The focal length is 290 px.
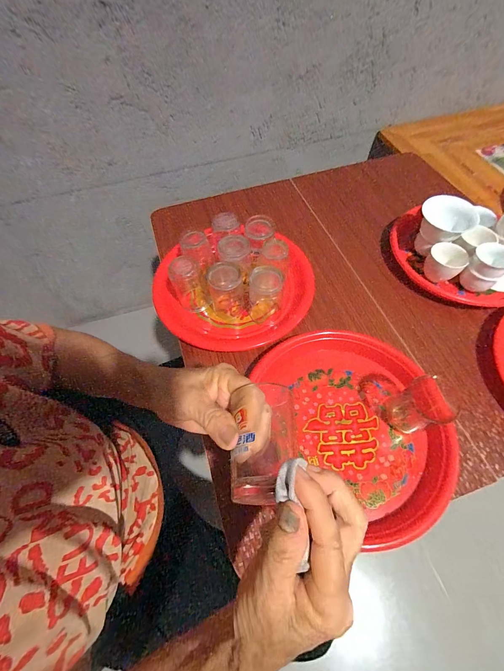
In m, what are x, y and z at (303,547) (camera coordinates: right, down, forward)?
(0.031, 0.126, 0.171)

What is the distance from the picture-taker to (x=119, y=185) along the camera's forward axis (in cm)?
73.9

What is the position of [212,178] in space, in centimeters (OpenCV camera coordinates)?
(-11.1, -43.9, 80.0)

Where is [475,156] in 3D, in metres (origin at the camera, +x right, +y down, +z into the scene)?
(0.582, -0.468, 0.749)

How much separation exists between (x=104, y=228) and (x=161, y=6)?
1.617 ft

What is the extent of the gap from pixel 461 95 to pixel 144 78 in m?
0.862

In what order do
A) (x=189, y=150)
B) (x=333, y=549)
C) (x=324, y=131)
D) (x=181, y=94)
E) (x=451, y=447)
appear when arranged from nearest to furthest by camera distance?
(x=333, y=549) < (x=451, y=447) < (x=181, y=94) < (x=189, y=150) < (x=324, y=131)

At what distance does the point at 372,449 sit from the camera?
0.362 m

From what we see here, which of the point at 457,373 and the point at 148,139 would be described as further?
the point at 148,139

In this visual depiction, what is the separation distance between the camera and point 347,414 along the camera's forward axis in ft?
1.258

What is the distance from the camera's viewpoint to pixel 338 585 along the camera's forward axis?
16.6 centimetres

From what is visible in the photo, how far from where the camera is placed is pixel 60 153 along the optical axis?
2.116 ft

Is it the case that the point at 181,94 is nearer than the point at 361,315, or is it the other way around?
the point at 361,315

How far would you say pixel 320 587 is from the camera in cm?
16.8

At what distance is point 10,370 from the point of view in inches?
10.59

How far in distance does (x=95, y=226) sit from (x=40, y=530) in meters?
0.794

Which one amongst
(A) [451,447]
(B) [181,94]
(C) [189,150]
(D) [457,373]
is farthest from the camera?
(C) [189,150]

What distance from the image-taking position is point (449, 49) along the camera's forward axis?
2.347ft

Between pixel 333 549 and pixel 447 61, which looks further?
pixel 447 61

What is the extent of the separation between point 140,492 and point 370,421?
12.91 inches

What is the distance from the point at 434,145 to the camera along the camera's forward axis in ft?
2.526

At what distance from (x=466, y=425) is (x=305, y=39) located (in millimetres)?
815

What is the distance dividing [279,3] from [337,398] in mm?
767
